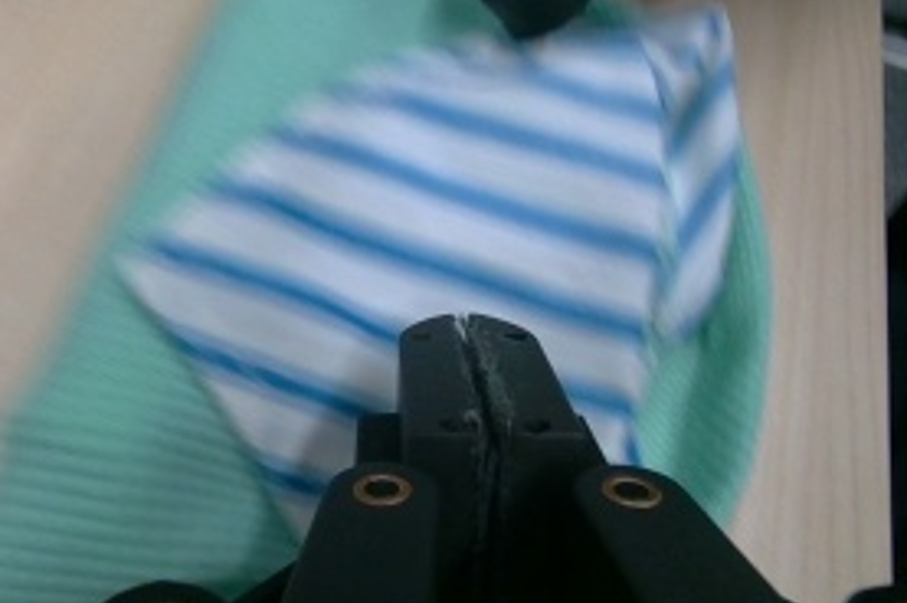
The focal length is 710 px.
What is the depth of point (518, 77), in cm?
16.9
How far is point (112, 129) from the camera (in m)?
0.17
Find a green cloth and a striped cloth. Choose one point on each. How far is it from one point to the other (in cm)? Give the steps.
Green cloth: pixel (126, 503), depth: about 13.3 cm
Striped cloth: pixel (499, 181), depth: about 16.3 cm
Offset across the image: about 9.9 cm
Depth offset = 16.3 - 13.3 = 3.0 cm
Total distance = sqrt(offset across the image^2 + depth offset^2) = sqrt(9.9^2 + 3.0^2) = 10.3 cm
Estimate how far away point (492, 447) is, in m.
0.08
